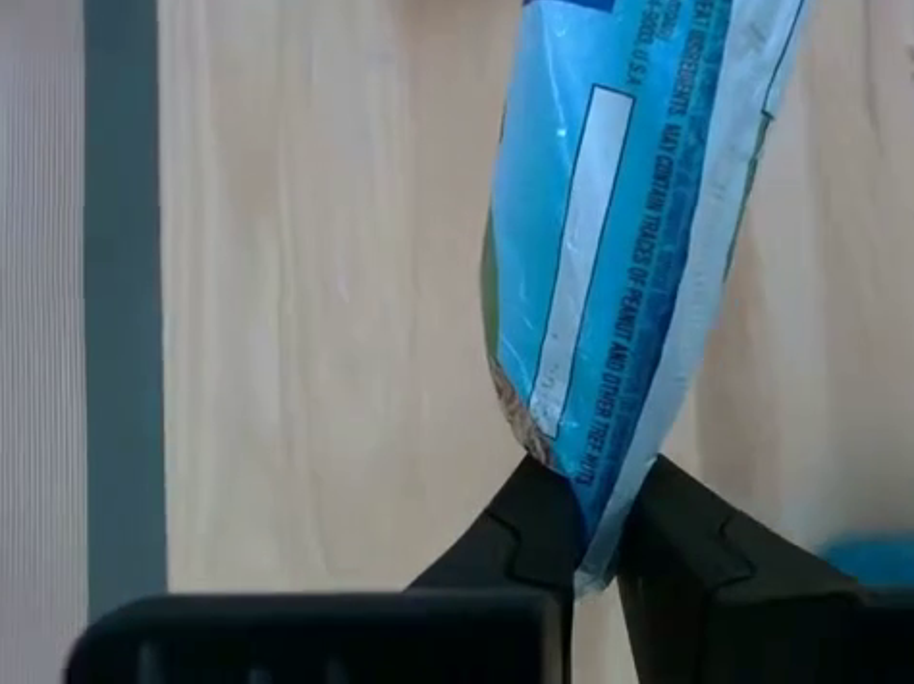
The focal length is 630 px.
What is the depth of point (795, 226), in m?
0.220
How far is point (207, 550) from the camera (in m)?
0.205
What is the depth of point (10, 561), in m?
0.203
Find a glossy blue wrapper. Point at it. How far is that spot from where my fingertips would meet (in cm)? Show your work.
Where the fingertips would meet: pixel (582, 452), depth ~ 11.0 cm
Glossy blue wrapper: pixel (625, 243), depth ~ 7.2 cm
Ahead = object depth - fingertip depth = 7.2 - 11.0 = -3.8 cm
Right of the fingertips ~ 0.2 cm
Down from the fingertips ~ -3.1 cm
Total distance = sqrt(ahead**2 + right**2 + down**2) = sqrt((-3.8)**2 + 0.2**2 + (-3.1)**2) = 4.9 cm
